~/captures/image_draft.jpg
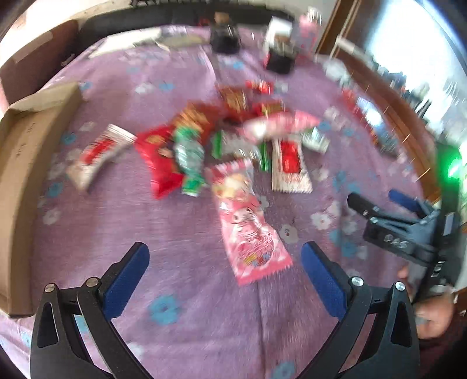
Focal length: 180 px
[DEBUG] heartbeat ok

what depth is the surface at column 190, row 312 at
0.107 m.

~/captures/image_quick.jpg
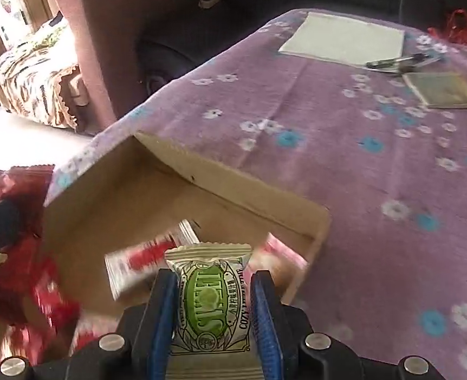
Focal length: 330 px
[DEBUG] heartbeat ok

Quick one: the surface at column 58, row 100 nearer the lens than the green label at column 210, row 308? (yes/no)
No.

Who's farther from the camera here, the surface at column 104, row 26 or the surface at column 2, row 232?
The surface at column 104, row 26.

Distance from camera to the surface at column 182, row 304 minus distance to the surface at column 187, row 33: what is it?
-1.140 m.

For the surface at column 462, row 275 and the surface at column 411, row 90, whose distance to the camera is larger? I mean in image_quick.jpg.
The surface at column 411, row 90.

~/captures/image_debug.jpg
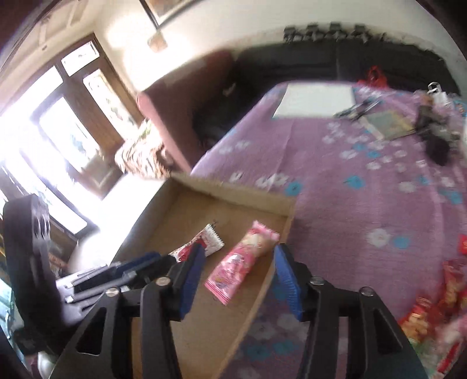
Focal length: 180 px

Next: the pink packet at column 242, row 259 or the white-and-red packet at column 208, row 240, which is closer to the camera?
The pink packet.

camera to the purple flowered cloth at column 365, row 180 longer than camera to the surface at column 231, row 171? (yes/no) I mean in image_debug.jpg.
No.

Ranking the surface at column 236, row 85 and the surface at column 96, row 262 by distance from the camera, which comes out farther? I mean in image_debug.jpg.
The surface at column 96, row 262.

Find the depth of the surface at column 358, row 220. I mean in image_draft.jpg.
0.169 m.

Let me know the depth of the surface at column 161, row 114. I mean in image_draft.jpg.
0.192 m.

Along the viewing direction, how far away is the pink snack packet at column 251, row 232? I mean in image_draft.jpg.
0.126 m.

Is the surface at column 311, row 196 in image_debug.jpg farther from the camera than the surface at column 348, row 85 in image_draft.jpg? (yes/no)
No.

